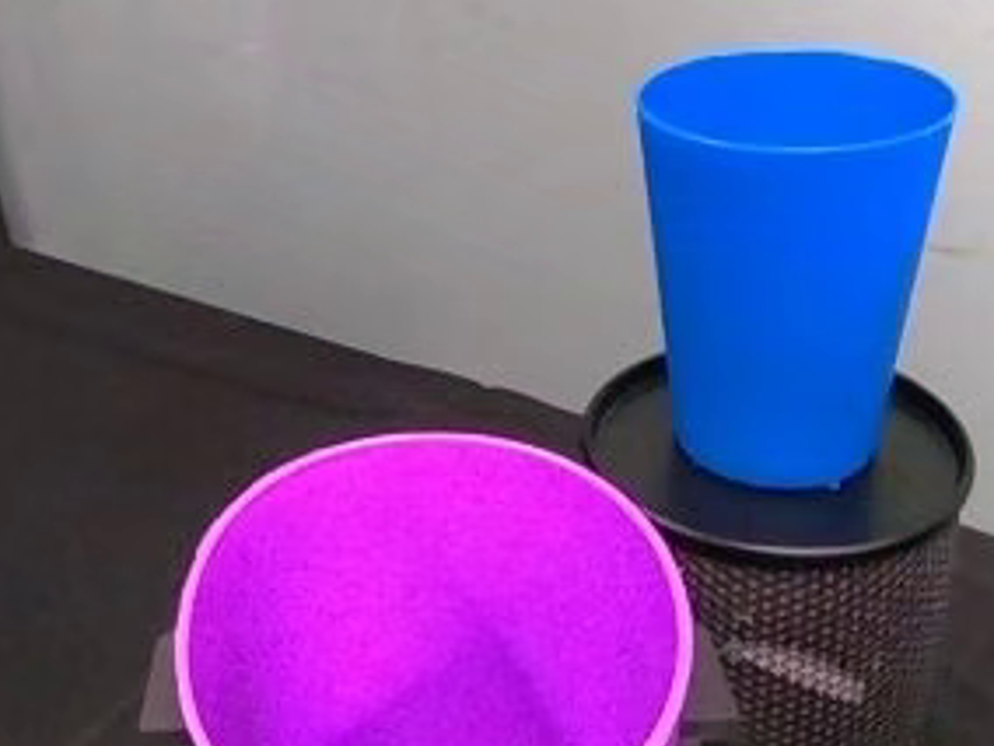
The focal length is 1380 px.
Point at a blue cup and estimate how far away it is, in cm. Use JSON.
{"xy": [792, 155], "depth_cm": 25.7}
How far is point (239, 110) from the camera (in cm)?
95.8
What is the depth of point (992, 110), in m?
0.66
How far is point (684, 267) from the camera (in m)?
0.28
